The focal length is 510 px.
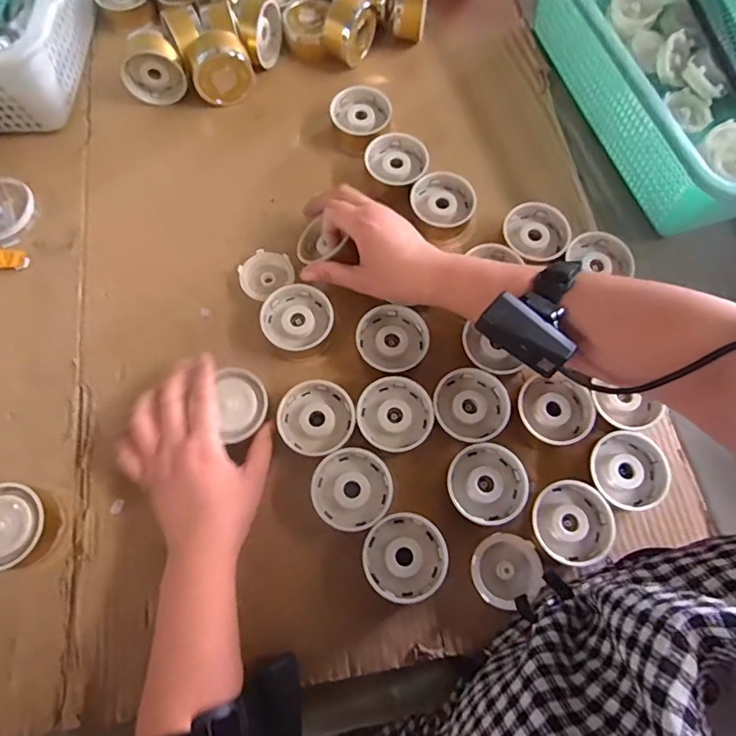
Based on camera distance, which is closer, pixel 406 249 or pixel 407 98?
pixel 406 249

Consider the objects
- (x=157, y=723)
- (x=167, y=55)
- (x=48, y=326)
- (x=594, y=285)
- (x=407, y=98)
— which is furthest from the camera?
(x=407, y=98)

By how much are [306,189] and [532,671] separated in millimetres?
488

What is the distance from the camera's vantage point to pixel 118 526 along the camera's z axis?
43.7 centimetres

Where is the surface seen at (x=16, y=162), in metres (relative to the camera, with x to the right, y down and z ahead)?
(-0.382, -0.223, 0.552)

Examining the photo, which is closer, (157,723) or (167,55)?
(157,723)

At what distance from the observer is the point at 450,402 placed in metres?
0.46

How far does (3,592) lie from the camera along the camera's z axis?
16.39 inches

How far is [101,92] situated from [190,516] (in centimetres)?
51.4

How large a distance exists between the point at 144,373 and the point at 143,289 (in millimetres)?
90

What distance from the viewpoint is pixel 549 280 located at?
1.315 feet

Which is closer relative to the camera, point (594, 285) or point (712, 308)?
point (712, 308)

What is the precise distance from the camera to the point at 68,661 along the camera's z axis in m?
0.40

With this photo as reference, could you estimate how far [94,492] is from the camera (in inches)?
17.64

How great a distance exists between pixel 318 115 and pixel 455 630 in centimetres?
54.9

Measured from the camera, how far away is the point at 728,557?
0.26 m

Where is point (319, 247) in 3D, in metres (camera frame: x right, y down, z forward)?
(-0.048, -0.119, 0.502)

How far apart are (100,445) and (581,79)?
0.64 m

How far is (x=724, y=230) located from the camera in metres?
0.53

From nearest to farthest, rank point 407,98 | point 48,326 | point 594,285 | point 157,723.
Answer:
point 157,723 → point 594,285 → point 48,326 → point 407,98

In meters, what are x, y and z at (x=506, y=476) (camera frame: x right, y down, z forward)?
(0.122, 0.096, 0.449)

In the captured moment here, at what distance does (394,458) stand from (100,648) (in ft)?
0.91

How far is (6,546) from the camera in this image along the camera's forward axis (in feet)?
1.32
